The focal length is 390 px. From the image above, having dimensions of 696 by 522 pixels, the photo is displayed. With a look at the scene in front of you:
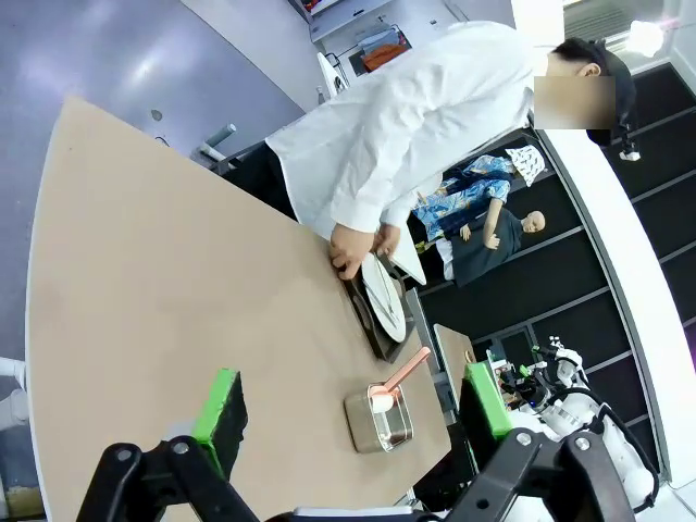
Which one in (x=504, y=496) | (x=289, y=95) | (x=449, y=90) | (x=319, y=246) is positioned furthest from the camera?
(x=289, y=95)

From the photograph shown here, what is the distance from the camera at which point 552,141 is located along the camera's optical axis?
2.987m

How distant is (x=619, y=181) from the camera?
8.786ft

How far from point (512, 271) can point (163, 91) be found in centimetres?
293.7

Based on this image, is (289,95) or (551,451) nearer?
(551,451)

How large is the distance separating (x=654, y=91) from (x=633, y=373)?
247.8cm

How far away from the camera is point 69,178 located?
33.3 centimetres

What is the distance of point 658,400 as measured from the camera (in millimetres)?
2229

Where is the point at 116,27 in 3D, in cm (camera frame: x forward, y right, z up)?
(162.1, -126.4, 131.4)

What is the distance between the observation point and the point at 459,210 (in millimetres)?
2195

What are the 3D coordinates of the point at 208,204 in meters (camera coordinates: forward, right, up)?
(0.549, -0.203, 0.091)

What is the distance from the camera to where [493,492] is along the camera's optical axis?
2.96 inches

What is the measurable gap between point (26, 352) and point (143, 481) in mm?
258

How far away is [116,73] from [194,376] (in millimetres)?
1854

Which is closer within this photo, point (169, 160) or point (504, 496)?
point (504, 496)

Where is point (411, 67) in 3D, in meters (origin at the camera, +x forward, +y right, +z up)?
(0.723, 0.130, 0.402)

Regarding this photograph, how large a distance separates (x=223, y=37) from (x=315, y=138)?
2.766 m

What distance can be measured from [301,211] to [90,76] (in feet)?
4.480

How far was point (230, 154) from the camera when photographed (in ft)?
7.448

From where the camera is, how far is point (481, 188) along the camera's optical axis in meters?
2.059

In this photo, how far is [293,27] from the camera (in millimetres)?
3516

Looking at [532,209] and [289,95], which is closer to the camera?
[532,209]

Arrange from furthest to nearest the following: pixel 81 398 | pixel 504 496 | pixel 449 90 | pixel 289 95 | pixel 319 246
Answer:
pixel 289 95
pixel 319 246
pixel 449 90
pixel 81 398
pixel 504 496
